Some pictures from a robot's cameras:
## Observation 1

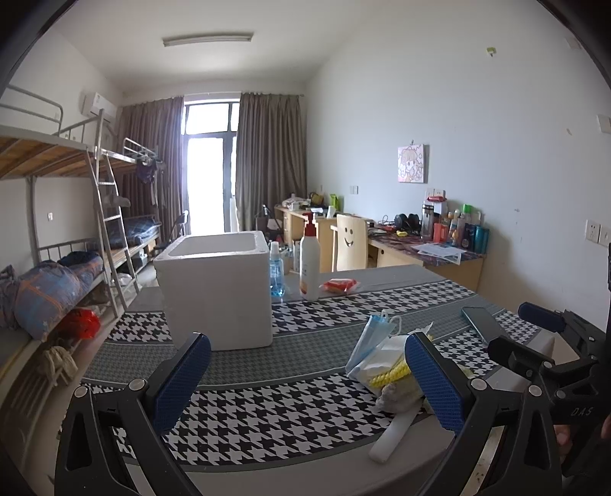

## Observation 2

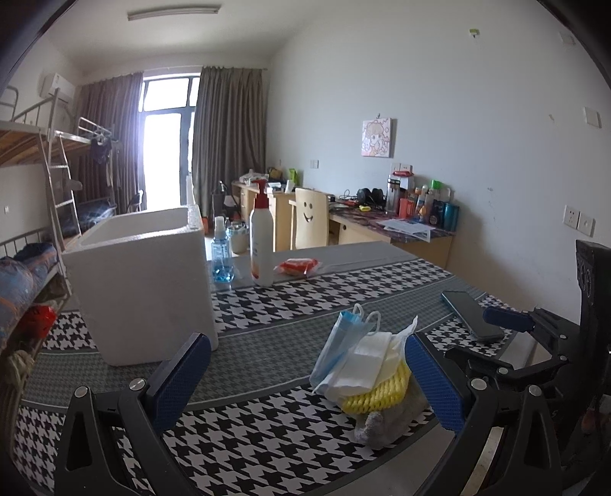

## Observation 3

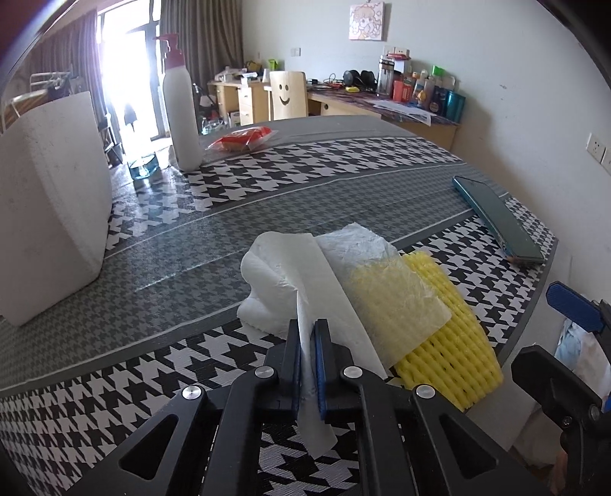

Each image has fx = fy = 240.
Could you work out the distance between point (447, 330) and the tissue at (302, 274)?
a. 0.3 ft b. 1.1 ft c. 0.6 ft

a. 0.3 ft

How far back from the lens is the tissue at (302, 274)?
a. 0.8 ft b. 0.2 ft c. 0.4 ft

c. 0.4 ft

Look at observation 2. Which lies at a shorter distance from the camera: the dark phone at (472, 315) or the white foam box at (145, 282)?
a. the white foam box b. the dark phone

a. the white foam box

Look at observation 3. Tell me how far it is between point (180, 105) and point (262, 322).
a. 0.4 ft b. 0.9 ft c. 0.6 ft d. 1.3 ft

b. 0.9 ft

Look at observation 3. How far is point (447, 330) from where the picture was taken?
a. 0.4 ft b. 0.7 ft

a. 0.4 ft

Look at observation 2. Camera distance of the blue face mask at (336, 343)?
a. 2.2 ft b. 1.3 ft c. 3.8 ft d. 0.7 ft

d. 0.7 ft

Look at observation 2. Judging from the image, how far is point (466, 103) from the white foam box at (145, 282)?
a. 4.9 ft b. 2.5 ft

a. 4.9 ft

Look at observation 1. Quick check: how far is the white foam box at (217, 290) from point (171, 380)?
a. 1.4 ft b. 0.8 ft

b. 0.8 ft

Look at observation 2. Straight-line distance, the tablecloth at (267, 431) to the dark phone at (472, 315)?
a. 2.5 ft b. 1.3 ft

b. 1.3 ft

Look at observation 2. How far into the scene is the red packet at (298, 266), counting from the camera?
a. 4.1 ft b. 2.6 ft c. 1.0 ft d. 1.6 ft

d. 1.6 ft

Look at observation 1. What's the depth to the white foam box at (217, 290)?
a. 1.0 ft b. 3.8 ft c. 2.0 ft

a. 1.0 ft

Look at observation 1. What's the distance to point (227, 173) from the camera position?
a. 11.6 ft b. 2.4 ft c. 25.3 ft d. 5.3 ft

a. 11.6 ft

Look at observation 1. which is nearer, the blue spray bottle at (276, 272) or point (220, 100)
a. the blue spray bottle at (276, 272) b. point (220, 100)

a. the blue spray bottle at (276, 272)

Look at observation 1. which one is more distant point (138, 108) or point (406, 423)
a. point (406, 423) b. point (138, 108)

b. point (138, 108)

